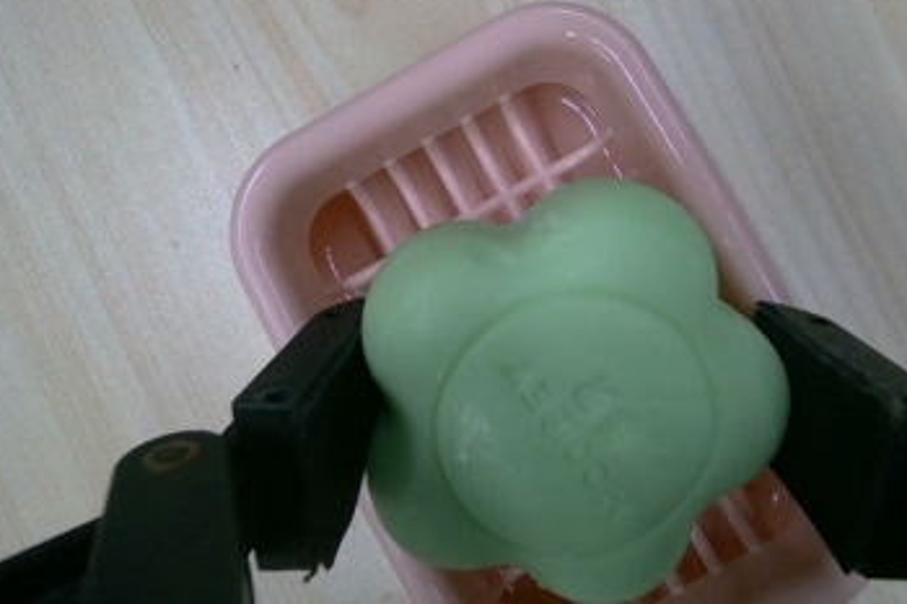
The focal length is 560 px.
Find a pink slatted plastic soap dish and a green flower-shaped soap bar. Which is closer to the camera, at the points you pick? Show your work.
Pink slatted plastic soap dish: pixel (535, 107), depth ≈ 11.1 cm
Green flower-shaped soap bar: pixel (584, 387), depth ≈ 6.5 cm
Depths: 6.5 < 11.1
Closer to the camera: green flower-shaped soap bar
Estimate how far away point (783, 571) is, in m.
0.10
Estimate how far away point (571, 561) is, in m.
0.07
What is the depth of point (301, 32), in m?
0.13
